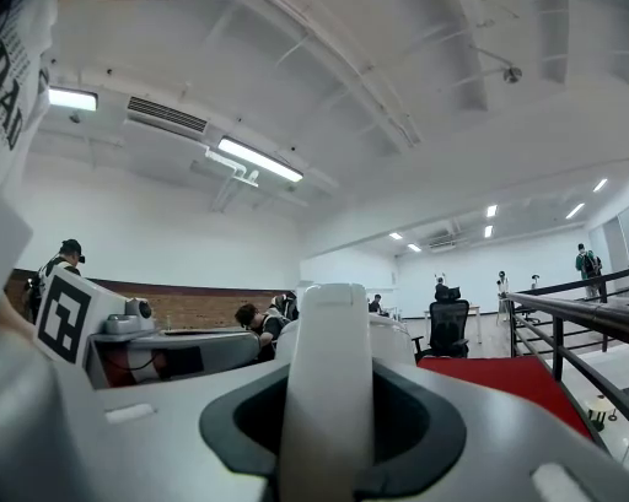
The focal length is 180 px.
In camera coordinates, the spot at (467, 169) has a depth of 1.83 m.
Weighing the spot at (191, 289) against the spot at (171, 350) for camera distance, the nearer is the spot at (171, 350).
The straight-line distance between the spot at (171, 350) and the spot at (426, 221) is 2.73 m.
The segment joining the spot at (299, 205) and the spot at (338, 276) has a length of 2.04 m.
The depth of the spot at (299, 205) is 3.93 m.
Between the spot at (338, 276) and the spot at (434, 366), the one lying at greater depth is the spot at (338, 276).
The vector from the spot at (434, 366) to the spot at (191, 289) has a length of 3.18 m.
